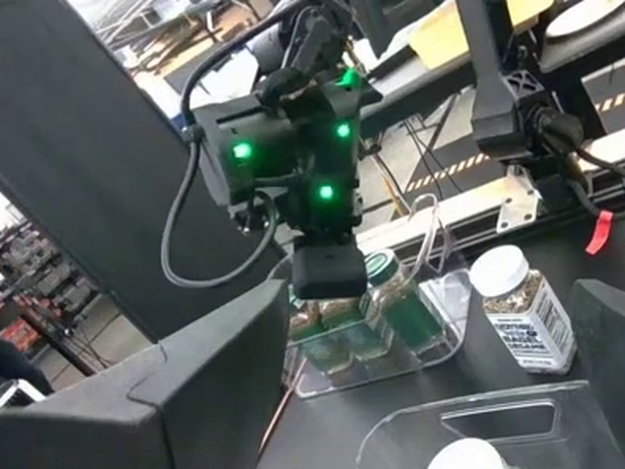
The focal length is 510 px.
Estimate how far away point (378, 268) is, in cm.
50.6
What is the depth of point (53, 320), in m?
3.196
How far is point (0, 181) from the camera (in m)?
1.351
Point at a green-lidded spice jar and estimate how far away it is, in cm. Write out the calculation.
Pixel: (404, 306)
Edges: (370, 255), (431, 346)
Apparent size = sqrt((431 - 370)^2 + (346 - 255)^2) = 110 px
True size: about 11.2 cm
Depth = focal length * true size / apparent size = 510 * 11.2 / 110 = 51.9 cm
